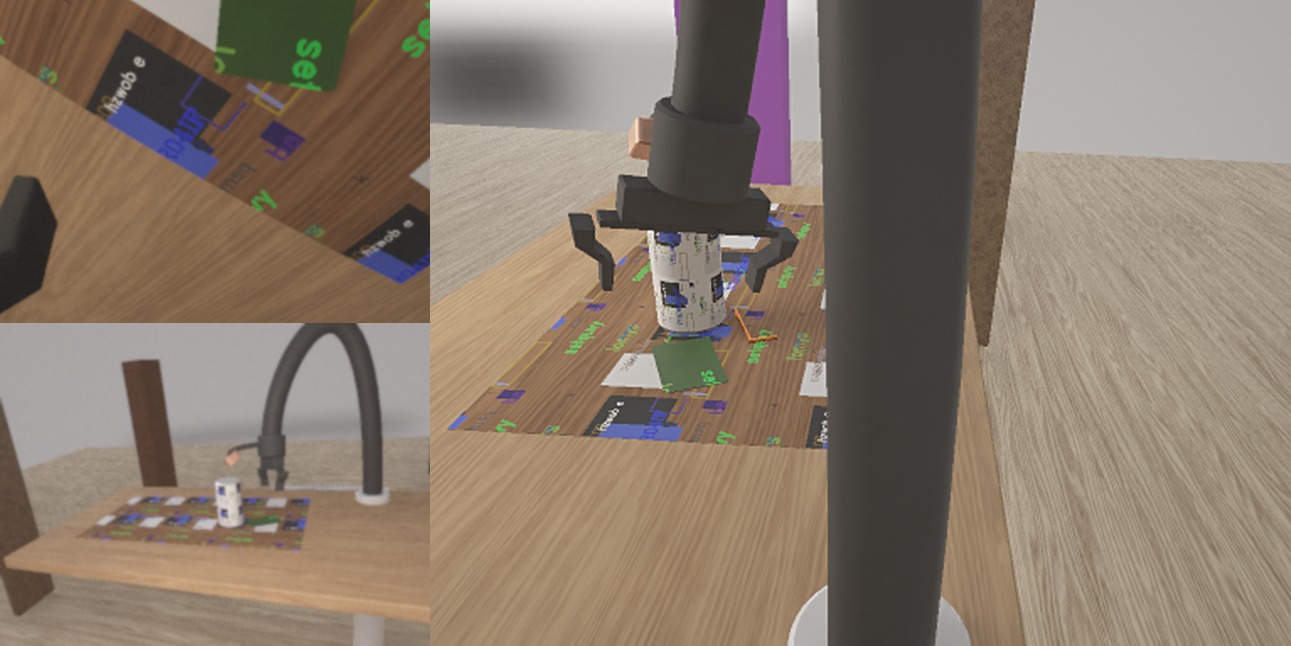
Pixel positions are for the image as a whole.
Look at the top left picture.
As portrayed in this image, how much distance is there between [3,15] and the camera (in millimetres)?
199

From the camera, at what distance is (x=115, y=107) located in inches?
8.75

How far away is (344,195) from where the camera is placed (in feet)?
0.760

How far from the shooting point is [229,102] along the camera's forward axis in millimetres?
207

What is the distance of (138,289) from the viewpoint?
335mm

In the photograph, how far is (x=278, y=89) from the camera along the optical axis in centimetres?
19.8

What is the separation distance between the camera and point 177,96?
210 millimetres

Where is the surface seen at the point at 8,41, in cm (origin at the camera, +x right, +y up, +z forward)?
(-10.5, 5.8, 20.9)

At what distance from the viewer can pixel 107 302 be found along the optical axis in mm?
361

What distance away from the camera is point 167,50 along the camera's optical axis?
0.195 metres
